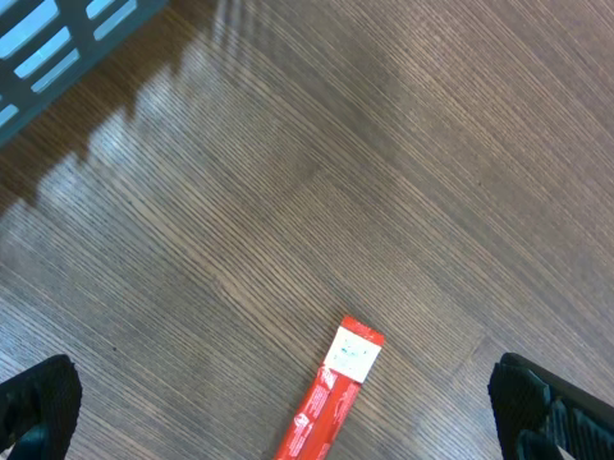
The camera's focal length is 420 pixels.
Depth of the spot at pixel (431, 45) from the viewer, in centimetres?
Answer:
Its depth is about 28.8 cm.
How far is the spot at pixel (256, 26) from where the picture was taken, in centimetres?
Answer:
About 25.6 cm from the camera.
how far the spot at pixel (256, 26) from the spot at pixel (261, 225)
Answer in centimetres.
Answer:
12.4 cm
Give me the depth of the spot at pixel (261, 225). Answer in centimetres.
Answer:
I'd estimate 25.2 cm.
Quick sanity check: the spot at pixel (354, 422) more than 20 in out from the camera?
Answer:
no
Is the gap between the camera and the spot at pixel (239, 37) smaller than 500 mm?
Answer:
yes
